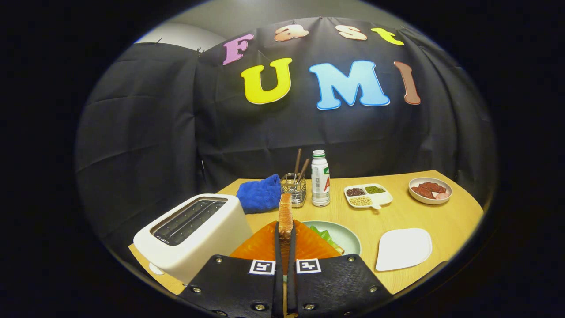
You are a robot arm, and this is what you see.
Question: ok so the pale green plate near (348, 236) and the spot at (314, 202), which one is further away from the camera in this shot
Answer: spot at (314, 202)

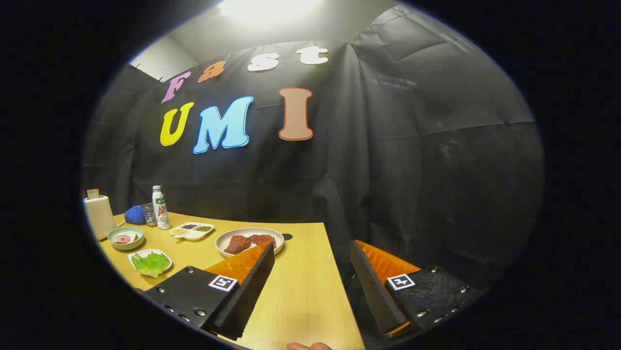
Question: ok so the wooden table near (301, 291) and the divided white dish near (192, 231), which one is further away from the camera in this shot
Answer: divided white dish

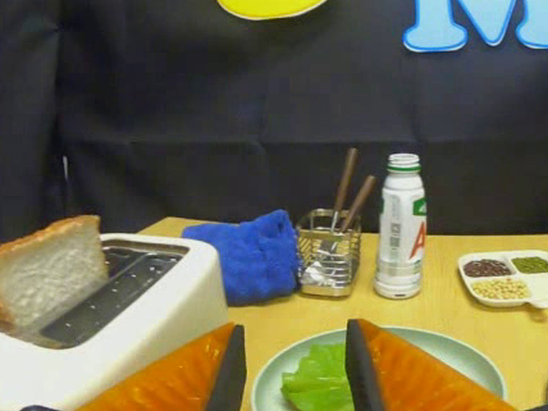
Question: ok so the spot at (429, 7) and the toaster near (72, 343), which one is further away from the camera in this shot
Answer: spot at (429, 7)

